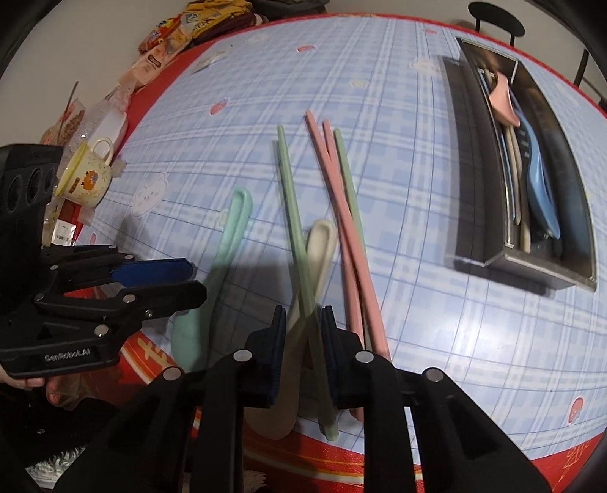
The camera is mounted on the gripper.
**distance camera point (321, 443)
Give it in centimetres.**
11 centimetres

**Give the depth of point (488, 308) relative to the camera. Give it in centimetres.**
11 centimetres

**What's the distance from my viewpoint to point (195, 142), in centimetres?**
23 centimetres

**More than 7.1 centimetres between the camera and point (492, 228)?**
yep

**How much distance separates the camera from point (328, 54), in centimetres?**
23 centimetres

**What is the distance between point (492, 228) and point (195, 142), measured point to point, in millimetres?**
292 millimetres

